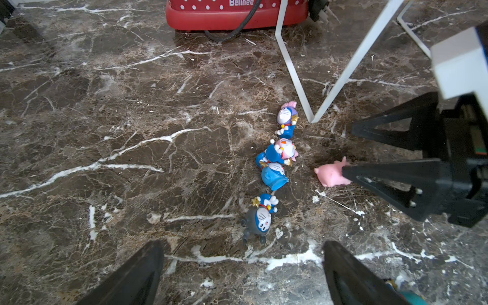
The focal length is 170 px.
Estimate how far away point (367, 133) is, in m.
0.221
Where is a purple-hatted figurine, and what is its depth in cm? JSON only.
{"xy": [287, 119], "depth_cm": 23.8}
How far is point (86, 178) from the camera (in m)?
0.222
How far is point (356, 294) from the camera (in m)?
0.069
